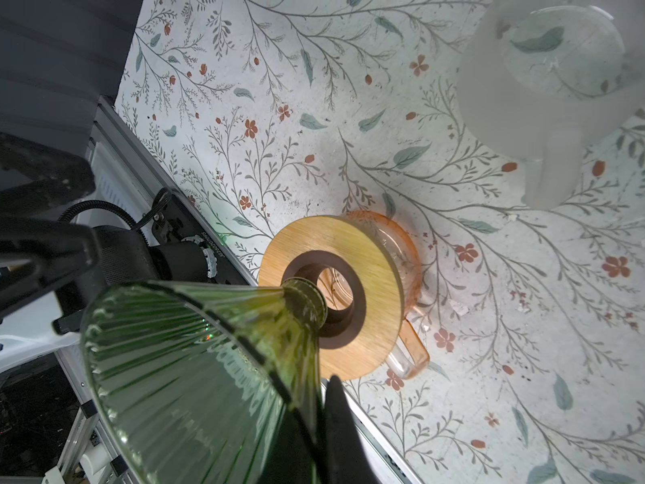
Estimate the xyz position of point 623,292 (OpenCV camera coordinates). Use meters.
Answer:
(0.201, 0.031, 0.183)

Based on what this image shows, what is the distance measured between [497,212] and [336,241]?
13.5cm

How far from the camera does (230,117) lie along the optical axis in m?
0.310

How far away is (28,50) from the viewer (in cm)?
33.4

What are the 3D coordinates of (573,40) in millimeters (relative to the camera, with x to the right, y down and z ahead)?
(164, -123, 176)

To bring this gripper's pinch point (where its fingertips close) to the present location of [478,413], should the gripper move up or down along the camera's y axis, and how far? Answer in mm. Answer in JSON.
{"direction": "down", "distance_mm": 88}

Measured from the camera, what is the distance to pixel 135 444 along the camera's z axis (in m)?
0.107

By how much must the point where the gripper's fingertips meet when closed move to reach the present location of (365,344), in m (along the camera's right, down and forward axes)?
(0.027, 0.009, 0.068)

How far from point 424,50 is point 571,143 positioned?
133 mm

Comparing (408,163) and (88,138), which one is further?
(88,138)

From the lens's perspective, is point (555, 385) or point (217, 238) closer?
point (555, 385)

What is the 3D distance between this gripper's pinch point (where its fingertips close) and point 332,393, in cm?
1.4

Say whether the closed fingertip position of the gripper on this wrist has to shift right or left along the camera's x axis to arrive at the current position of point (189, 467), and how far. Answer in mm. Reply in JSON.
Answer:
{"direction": "left", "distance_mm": 52}

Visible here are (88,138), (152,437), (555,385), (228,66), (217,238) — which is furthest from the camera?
(88,138)

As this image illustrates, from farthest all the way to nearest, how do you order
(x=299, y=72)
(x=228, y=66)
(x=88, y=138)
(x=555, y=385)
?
1. (x=88, y=138)
2. (x=228, y=66)
3. (x=299, y=72)
4. (x=555, y=385)

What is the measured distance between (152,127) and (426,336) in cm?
42.1

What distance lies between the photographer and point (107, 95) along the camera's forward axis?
423 millimetres

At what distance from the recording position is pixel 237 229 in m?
0.329

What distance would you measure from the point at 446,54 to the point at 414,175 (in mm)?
88

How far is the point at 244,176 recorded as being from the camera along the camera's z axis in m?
0.313

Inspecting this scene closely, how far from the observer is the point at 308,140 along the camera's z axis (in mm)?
270

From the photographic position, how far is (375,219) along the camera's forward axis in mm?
242

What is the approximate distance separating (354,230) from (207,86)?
0.280m

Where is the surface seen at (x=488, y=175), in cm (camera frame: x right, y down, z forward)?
(12.7, -4.8, 20.7)

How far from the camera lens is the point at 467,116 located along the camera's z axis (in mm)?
201

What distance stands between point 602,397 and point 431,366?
0.113m

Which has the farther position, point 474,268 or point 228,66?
point 228,66
